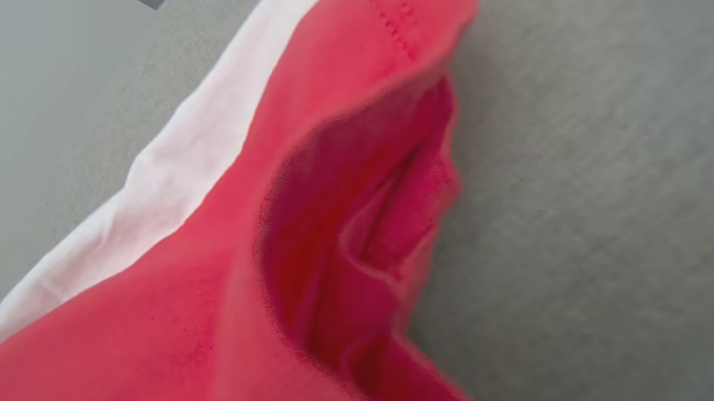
[INFO] distance from camera to the spot at (653, 159): 3.2 inches
[INFO] distance from camera to the spot at (630, 333): 3.1 inches
[INFO] distance from camera to the spot at (604, 241): 3.3 inches
